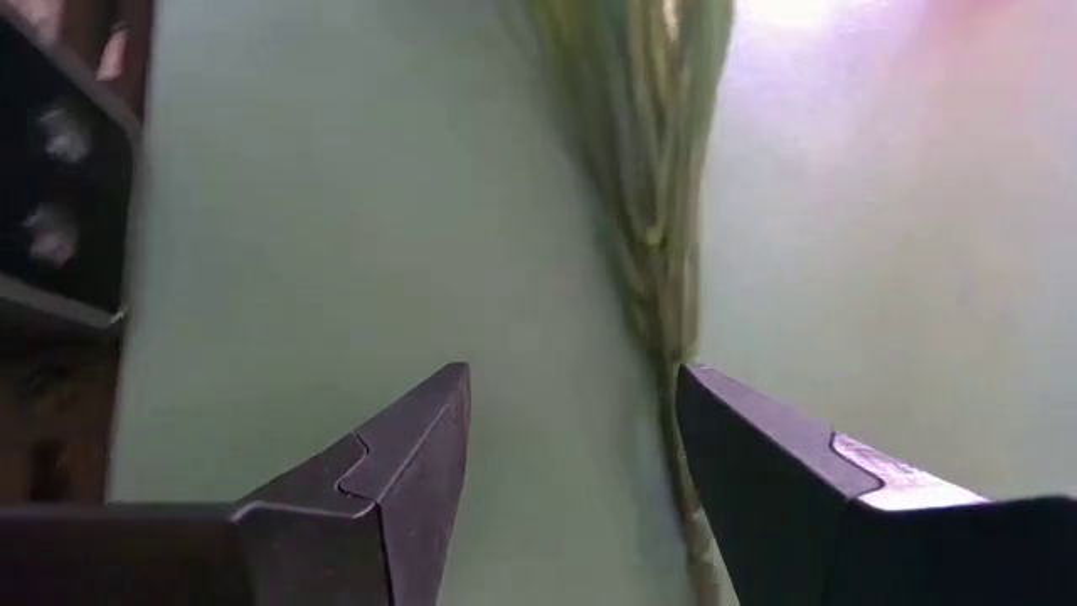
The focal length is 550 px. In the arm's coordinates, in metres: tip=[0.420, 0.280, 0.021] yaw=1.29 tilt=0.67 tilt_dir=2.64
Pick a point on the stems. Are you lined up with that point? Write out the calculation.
Stems: pixel (648, 253)
Where the gripper would land if it went straight down: (562, 401)
Error right in the picture ≈ 0.020 m
Error up in the picture ≈ 0.036 m
Picture right, in the arm's axes = (cos(yaw), sin(yaw)) = (cos(1.29), sin(1.29)) = (0.277, 0.961)
Picture up, in the arm's axes = (-sin(yaw), cos(yaw)) = (-0.961, 0.277)
Move = error right × picture right + error up × picture up = 0.020 × (0.277, 0.961) + 0.036 × (-0.961, 0.277) = (-0.029, 0.029) m
New position = tip + move = (0.420, 0.280) + (-0.029, 0.029) = (0.391, 0.309) m
Distance to move = √((-0.029)² + 0.029²) = 0.041 m
Lined up (within 0.02 m)? 0.041 ≥ 0.02, so no
